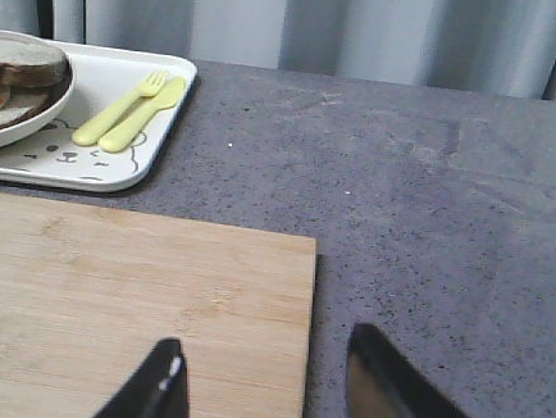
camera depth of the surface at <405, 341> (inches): 14.8
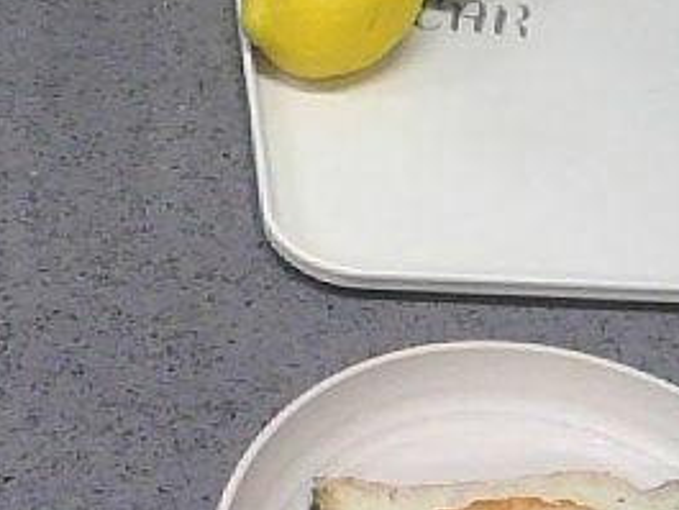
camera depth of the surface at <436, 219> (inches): 19.1
